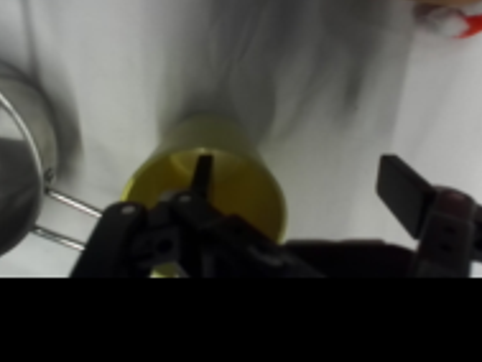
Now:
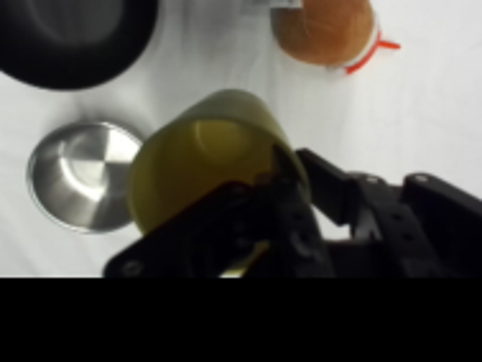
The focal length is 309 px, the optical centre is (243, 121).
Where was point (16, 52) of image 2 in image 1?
out of view
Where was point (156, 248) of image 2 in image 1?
on the gripper
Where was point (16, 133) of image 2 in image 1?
out of view
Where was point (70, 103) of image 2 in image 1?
out of view
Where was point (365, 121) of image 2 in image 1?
[466, 137]
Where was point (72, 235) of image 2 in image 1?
out of view
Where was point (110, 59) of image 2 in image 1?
out of view
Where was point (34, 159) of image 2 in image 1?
out of view
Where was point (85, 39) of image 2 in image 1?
out of view
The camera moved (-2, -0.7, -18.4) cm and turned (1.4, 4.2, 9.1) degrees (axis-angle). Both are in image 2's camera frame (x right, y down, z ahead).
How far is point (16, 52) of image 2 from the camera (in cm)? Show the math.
Same point in image 1: out of view, so can't triangulate
Estimated depth ~ 30.2 cm
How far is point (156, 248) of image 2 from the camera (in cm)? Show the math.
Same point in image 1: it moves with the camera, so can't triangulate
Estimated depth ~ 8.7 cm
